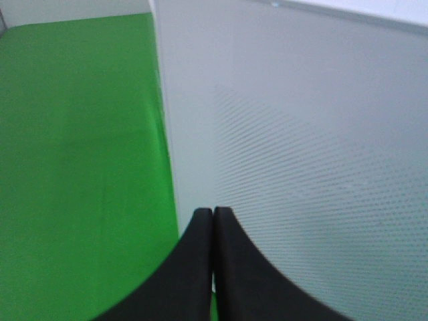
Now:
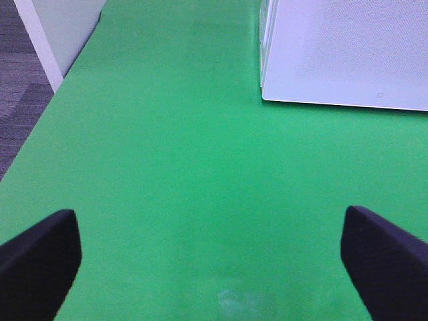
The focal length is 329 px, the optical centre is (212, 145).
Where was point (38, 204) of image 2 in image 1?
out of view
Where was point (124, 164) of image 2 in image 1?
out of view
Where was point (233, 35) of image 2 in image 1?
[128, 150]
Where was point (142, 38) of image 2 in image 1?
out of view
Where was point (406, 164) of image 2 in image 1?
out of view
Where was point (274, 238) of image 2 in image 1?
out of view
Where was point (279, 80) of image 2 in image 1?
hidden
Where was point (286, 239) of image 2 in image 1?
out of view
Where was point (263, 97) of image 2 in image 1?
hidden
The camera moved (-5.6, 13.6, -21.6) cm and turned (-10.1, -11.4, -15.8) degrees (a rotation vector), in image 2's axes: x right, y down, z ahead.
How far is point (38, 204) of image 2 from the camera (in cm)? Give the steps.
Match in image 1: out of view, so can't triangulate
Depth by eye ≈ 42.5 cm
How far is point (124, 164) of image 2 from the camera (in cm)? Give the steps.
Match in image 1: out of view, so can't triangulate
Depth by eye ≈ 47.0 cm
